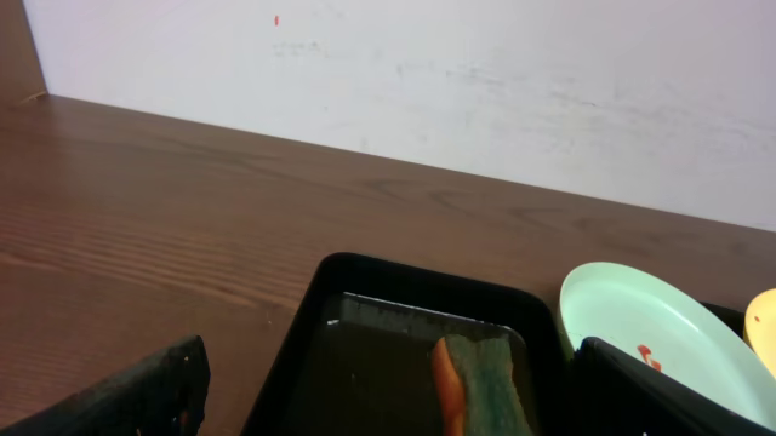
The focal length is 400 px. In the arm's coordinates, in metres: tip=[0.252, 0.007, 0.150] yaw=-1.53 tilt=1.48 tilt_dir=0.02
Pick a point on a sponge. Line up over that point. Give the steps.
Sponge: at (486, 382)
Spot straight below the gripper: below the picture
Offset right in the picture ≈ 0.086 m
Offset up in the picture ≈ 0.096 m
Picture right, in the arm's axes = (cos(yaw), sin(yaw)) = (cos(-1.53), sin(-1.53)) = (0.041, -0.999)
Picture up, in the arm's axes = (-sin(yaw), cos(yaw)) = (0.999, 0.041)
Move = offset right × picture right + offset up × picture up = 0.086 × (0.041, -0.999) + 0.096 × (0.999, 0.041) = (0.099, -0.082) m
Goal = tip + move = (0.252, 0.007) + (0.099, -0.082) = (0.351, -0.075) m
Distance to move = √(0.099² + (-0.082)²) = 0.129 m
Lined up already (within 0.02 m)? 0.129 ≥ 0.02, so no
